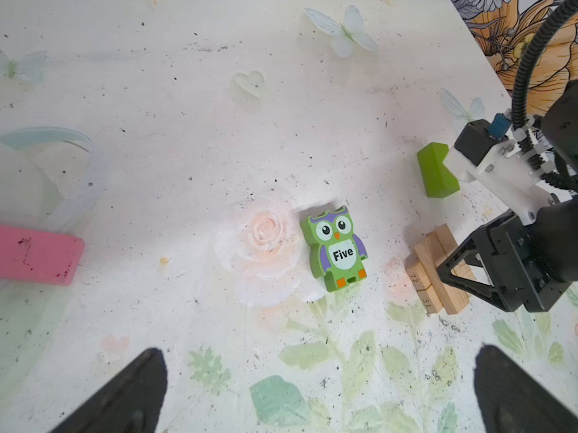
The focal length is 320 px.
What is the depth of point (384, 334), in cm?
31.2
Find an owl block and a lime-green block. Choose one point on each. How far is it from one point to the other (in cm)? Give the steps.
Owl block: at (339, 250), depth ≈ 30.2 cm
Lime-green block: at (439, 181), depth ≈ 39.5 cm
Offset in the image plane ≈ 14.4 cm
Depth offset = 39.5 - 30.2 = 9.3 cm
Straight-line distance = √(offset in the image plane² + depth offset²) = √(14.4² + 9.3²) = 17.1 cm
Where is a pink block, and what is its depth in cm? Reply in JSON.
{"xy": [4, 252], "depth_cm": 19.9}
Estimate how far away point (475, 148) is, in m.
0.287
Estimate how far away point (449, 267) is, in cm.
31.7
